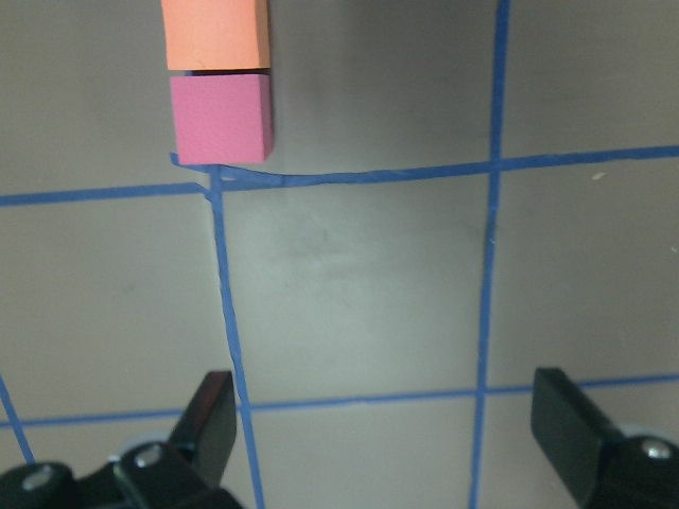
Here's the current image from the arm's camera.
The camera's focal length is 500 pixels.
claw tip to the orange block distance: 0.251 metres.
